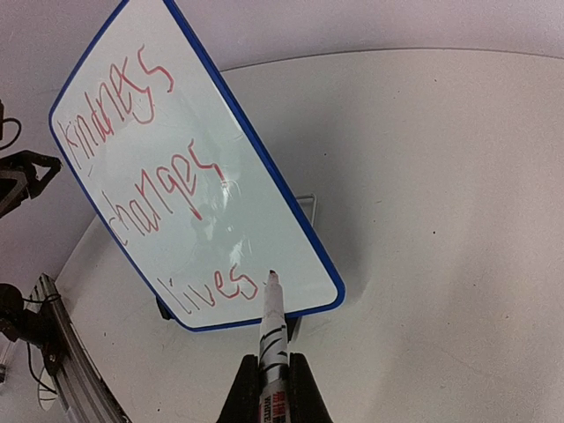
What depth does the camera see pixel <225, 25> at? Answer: Somewhere near 26.4 inches.
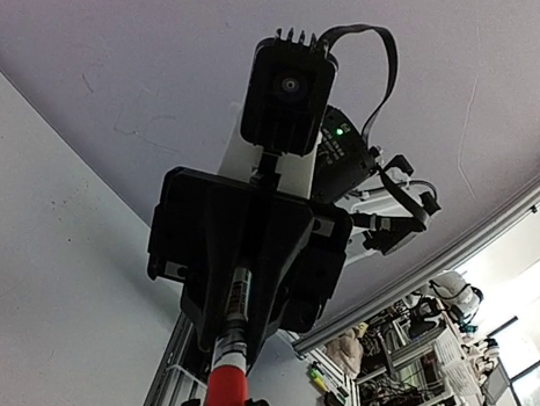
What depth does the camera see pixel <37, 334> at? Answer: Somewhere near 16.7 inches.
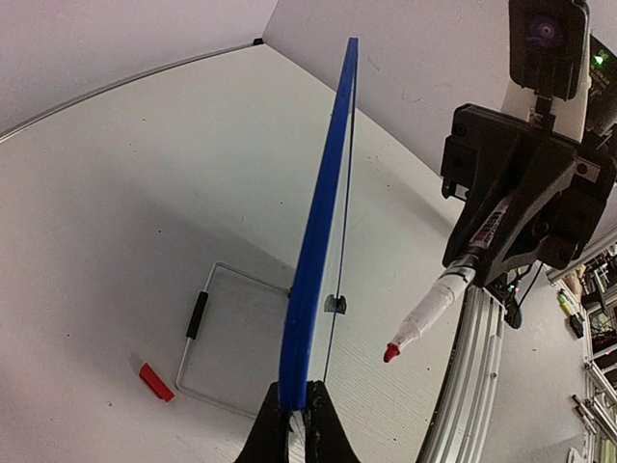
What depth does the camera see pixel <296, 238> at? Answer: Somewhere near 17.9 inches.
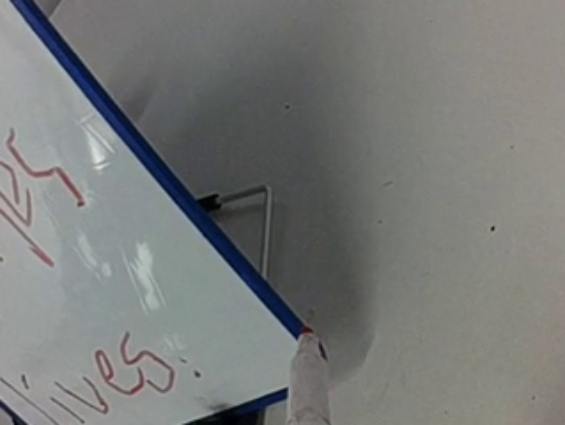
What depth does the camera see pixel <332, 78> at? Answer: Somewhere near 16.4 inches.
